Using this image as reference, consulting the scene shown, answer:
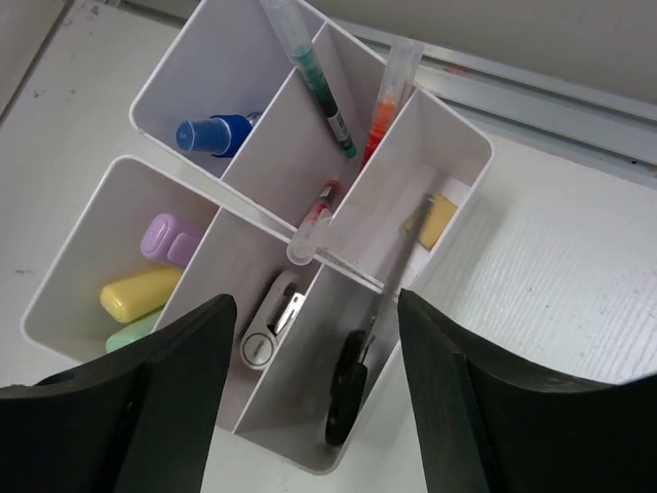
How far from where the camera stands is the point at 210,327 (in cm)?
12.0

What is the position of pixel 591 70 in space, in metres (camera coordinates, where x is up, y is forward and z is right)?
(0.126, 0.282, 0.184)

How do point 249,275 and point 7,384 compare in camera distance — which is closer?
point 249,275

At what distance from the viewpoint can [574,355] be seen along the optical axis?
0.791 feet

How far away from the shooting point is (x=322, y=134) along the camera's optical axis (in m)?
0.247

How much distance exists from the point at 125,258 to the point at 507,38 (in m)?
0.300

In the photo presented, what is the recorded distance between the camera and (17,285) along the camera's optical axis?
35.7 cm

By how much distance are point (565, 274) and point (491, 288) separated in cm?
4.5

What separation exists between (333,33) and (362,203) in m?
0.088

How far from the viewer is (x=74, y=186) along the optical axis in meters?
0.363

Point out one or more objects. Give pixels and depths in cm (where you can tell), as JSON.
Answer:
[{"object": "metal rail", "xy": [534, 103], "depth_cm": 29.1}, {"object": "red pen", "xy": [320, 205], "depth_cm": 21.2}, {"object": "small yellow block", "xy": [439, 219]}, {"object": "black-handled scissors", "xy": [351, 385], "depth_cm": 20.6}, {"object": "orange pen", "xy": [385, 98], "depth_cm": 20.0}, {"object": "green pen", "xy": [313, 62], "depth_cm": 18.7}]

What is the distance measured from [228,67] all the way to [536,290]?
0.735ft

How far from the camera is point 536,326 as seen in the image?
0.249 metres

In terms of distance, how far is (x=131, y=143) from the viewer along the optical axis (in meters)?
0.356

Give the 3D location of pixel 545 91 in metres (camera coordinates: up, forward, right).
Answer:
(0.115, 0.292, 0.157)

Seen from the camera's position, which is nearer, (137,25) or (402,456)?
(402,456)

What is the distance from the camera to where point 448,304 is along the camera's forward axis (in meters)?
0.264

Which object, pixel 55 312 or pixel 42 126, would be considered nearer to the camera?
pixel 55 312
